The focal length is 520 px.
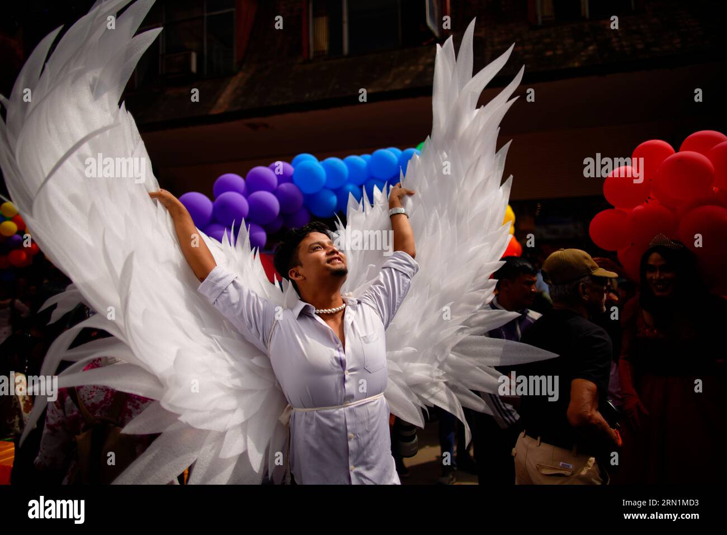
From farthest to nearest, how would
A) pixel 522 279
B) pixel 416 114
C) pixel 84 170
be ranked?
1. pixel 416 114
2. pixel 522 279
3. pixel 84 170

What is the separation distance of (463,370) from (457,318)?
21cm

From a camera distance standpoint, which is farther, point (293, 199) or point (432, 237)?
point (293, 199)

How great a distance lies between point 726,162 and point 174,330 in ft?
8.17

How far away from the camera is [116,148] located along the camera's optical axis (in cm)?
162

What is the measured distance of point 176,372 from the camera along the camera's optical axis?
4.84 ft

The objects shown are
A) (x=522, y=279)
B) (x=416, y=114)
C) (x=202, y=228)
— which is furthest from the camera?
(x=416, y=114)

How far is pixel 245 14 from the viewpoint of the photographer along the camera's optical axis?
889cm

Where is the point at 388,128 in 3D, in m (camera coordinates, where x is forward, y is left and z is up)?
(7.88, -0.39, 2.11)

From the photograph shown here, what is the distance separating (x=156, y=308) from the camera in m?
1.55

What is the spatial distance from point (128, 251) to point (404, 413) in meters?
1.10

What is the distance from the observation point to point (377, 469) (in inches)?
66.2

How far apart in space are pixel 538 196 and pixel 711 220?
213 inches

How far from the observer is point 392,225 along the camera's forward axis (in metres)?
2.03

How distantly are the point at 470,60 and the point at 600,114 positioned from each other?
5.84m

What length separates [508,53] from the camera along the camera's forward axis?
6.58 feet

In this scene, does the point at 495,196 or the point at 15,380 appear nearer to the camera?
the point at 495,196

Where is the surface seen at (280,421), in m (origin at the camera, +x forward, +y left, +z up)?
(1.73, 0.28, -0.51)

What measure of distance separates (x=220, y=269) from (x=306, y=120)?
6492 millimetres

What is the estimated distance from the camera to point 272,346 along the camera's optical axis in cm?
167

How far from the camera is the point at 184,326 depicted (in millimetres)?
1612

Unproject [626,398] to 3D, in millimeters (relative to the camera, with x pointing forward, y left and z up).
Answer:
(2416, -1221, -609)

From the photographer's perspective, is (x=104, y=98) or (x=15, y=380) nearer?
(x=104, y=98)
